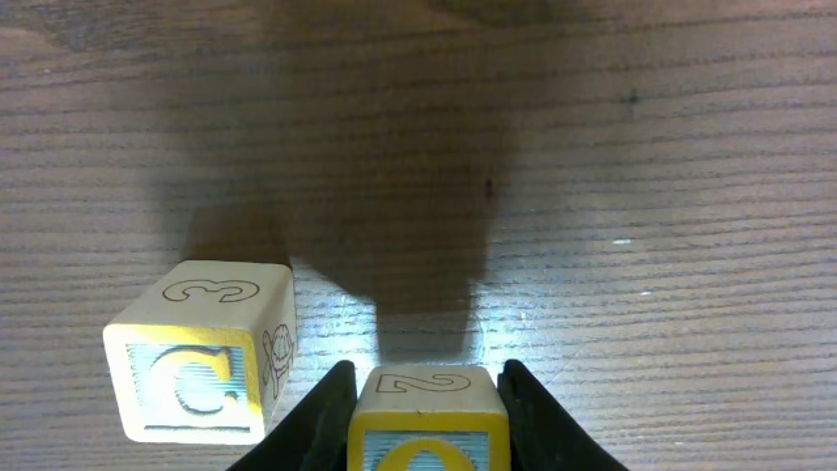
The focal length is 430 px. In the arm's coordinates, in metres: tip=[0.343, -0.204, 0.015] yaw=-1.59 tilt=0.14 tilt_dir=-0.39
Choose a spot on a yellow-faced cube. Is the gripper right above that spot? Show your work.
Yellow-faced cube: at (428, 425)
Spot straight below the gripper: (414, 330)
Gap right in the picture ≈ 0.001 m
Gap up in the picture ≈ 0.008 m, after correcting for the viewing angle (in raw pixels, the point is below the landing spot)
Picture right, in the arm's axes = (cos(yaw), sin(yaw)) = (cos(-1.59), sin(-1.59)) = (-0.019, -1.000)
Picture up, in the arm's axes = (-sin(yaw), cos(yaw)) = (1.000, -0.019)
Move = gap right * picture right + gap up * picture up = 0.001 * (-0.019, -1.000) + 0.008 * (1.000, -0.019) = (0.008, -0.001) m
New position = tip + move = (0.343, -0.204) + (0.008, -0.001) = (0.351, -0.205) m
Length of the move = sqrt(0.008^2 + (-0.001)^2) = 0.008 m
Lined up (within 0.02 m)? 0.008 < 0.02, so yes
